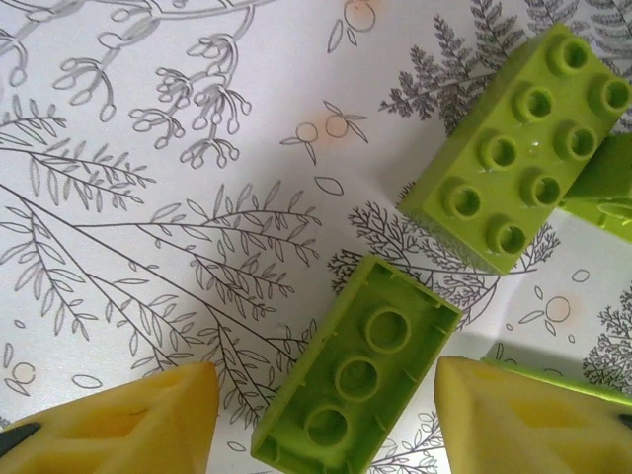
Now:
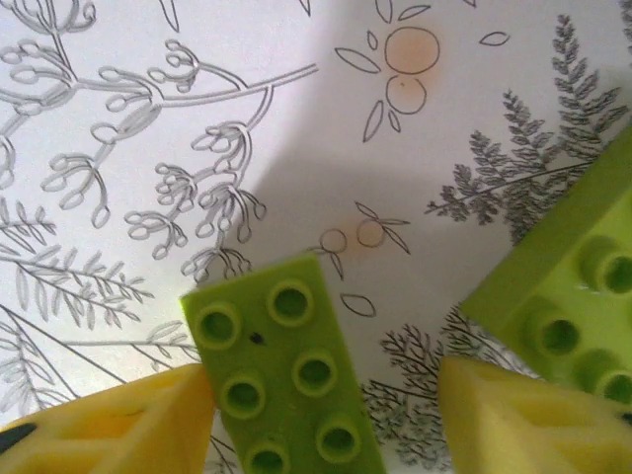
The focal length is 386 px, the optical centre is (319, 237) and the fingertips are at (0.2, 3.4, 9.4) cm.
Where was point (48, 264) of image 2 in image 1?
[59, 154]
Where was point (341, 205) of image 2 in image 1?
[312, 103]
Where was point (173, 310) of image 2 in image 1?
[173, 193]
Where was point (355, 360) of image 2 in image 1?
[328, 232]
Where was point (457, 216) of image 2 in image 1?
[403, 113]
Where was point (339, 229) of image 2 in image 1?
[311, 123]
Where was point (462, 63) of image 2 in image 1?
out of view
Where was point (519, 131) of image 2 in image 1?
[447, 47]
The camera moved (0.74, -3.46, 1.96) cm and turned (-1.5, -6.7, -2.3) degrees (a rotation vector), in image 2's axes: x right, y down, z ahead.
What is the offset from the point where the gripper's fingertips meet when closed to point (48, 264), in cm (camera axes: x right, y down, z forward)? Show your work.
Same point in image 1: (59, 154)
Lens distortion: small
With the camera's turn undone = (59, 154) rotated by (1.5, 6.7, 2.3) degrees = (122, 140)
Disparity in y = 140 − 264 = -124 px
Pixels from centre = 140 − 237 = -97 px
Depth = (focal length × move down − pixels from centre × move ahead) ÷ disparity = (386 × (-3.46) − (-97) × 1.96) ÷ (-124) = (-1335.56 − (-190.12)) ÷ (-124) = -1145.44 ÷ (-124) = 9.2 cm
Right of the camera = (x − centre x) × depth ÷ focal length = (48 − 319) × 9.2 ÷ 386 = -6.5 cm
Down from the camera = (y − centre y) × depth ÷ focal length = (264 − 237) × 9.2 ÷ 386 = 0.6 cm
Offset = (right, down, depth) − fingertips = (-6.5, 0.6, 9.2) − (0.2, 3.4, 9.4) = (-6.7, -2.8, -0.2) cm
Would the fingertips close on that exact spot? no
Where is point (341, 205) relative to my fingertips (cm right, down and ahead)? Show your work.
Same point in image 1: (312, 103)
Lens distortion: small
With the camera's turn undone = (312, 103) rotated by (1.5, 6.7, 2.3) degrees = (363, 92)
Disparity in y = 92 − 205 = -113 px
Pixels from centre = 92 − 237 = -145 px
Depth = (focal length × move down − pixels from centre × move ahead) ÷ disparity = (386 × (-3.46) − (-145) × 1.96) ÷ (-113) = (-1335.56 − (-284.2)) ÷ (-113) = -1051.36 ÷ (-113) = 9.3 cm
Right of the camera = (x − centre x) × depth ÷ focal length = (341 − 319) × 9.3 ÷ 386 = 0.5 cm
Down from the camera = (y − centre y) × depth ÷ focal length = (205 − 237) × 9.3 ÷ 386 = -0.8 cm
Offset = (right, down, depth) − fingertips = (0.5, -0.8, 9.3) − (0.2, 3.4, 9.4) = (0.3, -4.2, -0.1) cm
Would the fingertips close on that exact spot? no
